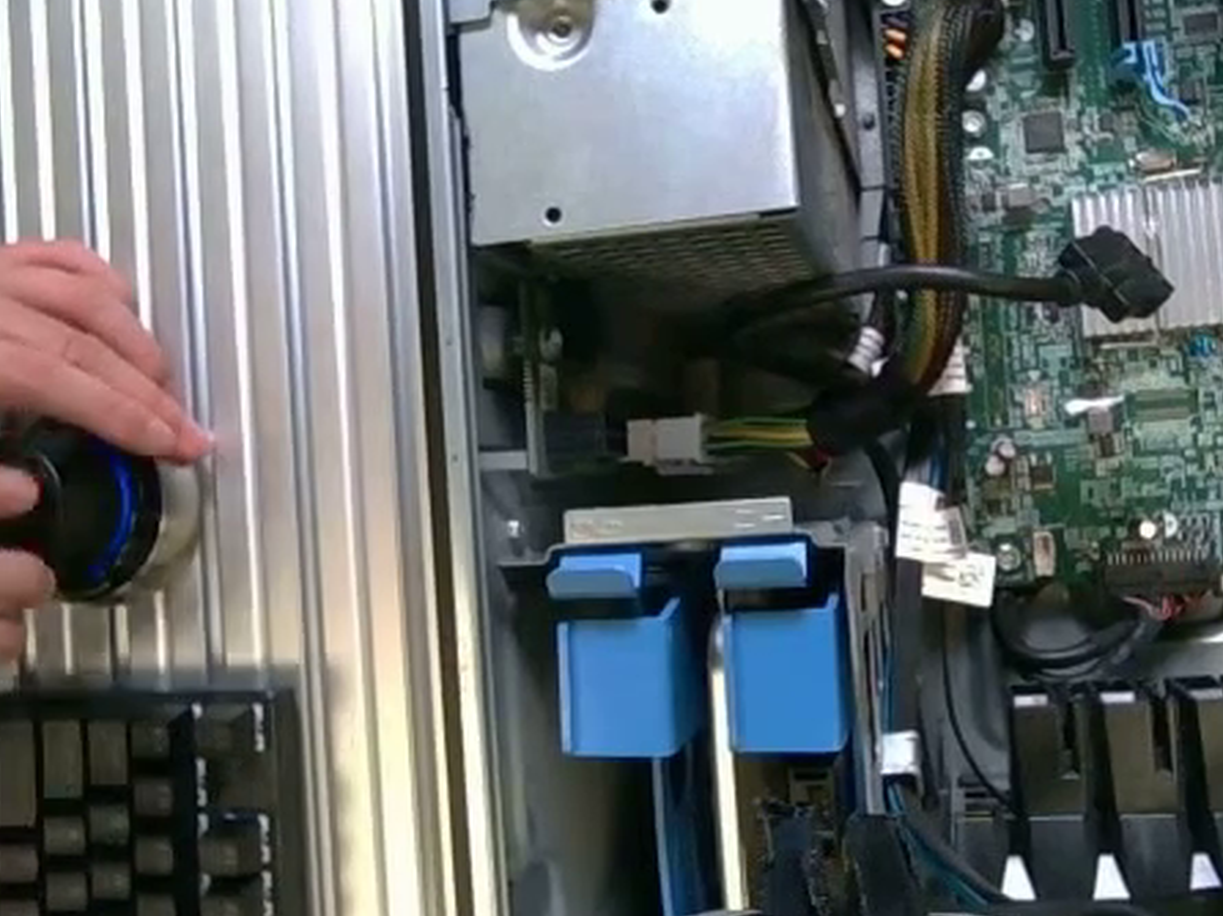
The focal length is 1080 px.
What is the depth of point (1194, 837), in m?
0.244
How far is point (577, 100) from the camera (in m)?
0.200
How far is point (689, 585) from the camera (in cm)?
21.8
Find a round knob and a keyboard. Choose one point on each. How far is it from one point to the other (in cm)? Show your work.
Round knob: pixel (116, 514), depth ≈ 37.0 cm
Keyboard: pixel (127, 818), depth ≈ 36.2 cm
Difference across the image ≈ 10.3 cm
Depth difference = 37.0 - 36.2 = 0.8 cm
Straight-line distance = sqrt(difference across the image^2 + depth difference^2) = sqrt(10.3^2 + 0.8^2) = 10.3 cm
